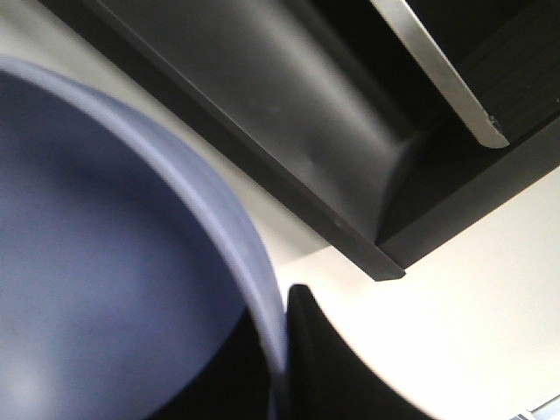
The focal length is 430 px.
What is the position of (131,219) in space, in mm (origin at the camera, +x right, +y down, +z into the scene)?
(-51, 6, 143)

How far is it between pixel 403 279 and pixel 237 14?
1.008ft

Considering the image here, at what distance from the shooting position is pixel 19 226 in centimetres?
14.5

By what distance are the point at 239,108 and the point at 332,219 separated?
0.108m

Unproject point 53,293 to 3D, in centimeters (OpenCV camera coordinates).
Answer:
(-8.2, 3.3, 15.4)

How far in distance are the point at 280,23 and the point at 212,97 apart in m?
0.075

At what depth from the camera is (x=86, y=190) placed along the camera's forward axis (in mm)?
143

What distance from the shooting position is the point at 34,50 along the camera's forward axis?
293 mm

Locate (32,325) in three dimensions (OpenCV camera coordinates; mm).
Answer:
(-89, 44, 153)

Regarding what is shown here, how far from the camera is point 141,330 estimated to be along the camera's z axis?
15.1cm

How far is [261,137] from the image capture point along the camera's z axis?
296 millimetres

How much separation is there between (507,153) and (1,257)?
31.8cm

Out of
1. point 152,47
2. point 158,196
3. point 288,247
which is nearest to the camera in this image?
point 158,196

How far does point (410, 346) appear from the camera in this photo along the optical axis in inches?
19.89

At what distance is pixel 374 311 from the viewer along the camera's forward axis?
0.468m

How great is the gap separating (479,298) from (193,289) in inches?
16.85

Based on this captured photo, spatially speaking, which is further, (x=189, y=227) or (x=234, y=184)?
(x=234, y=184)

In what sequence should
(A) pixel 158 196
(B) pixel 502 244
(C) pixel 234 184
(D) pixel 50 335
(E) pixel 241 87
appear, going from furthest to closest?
1. (B) pixel 502 244
2. (C) pixel 234 184
3. (E) pixel 241 87
4. (D) pixel 50 335
5. (A) pixel 158 196

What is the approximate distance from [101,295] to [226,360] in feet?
0.306

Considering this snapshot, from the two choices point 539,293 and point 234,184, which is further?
point 539,293

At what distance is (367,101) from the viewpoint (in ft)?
1.121

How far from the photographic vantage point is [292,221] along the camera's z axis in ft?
1.298

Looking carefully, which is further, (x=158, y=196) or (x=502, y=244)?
(x=502, y=244)
